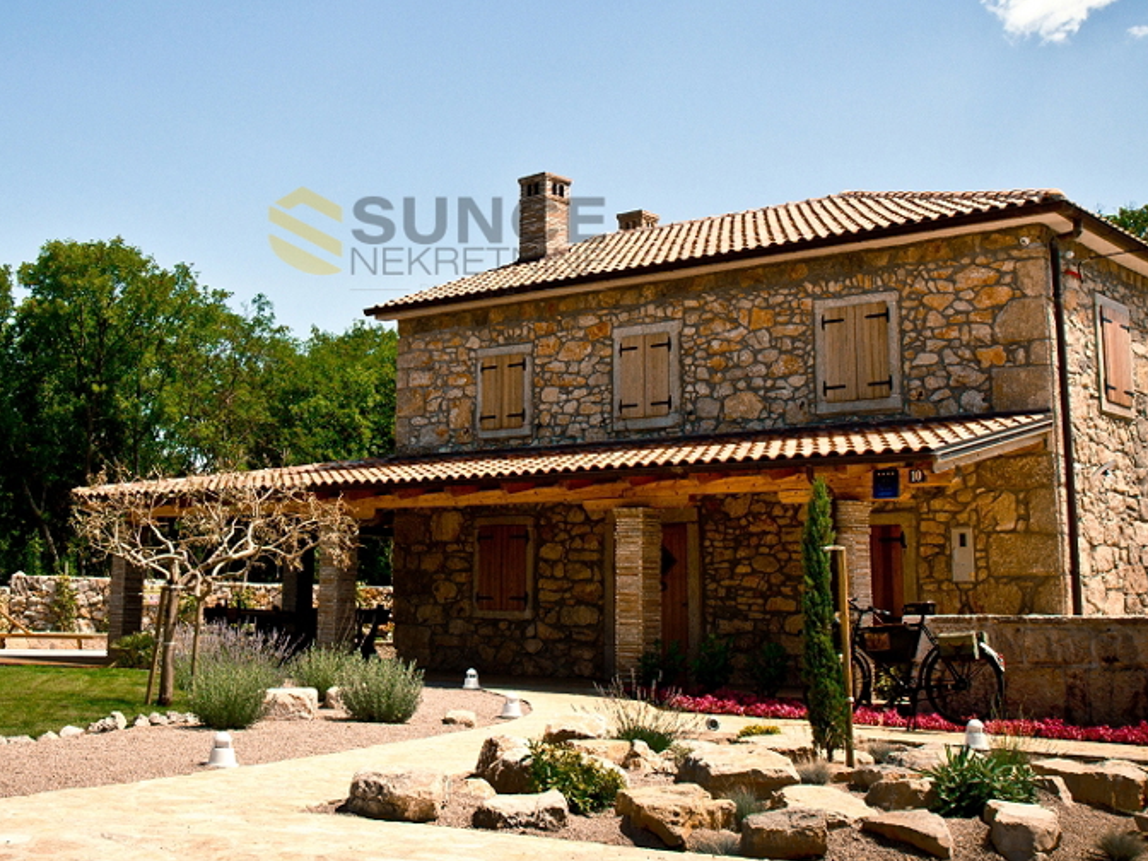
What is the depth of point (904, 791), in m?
7.449
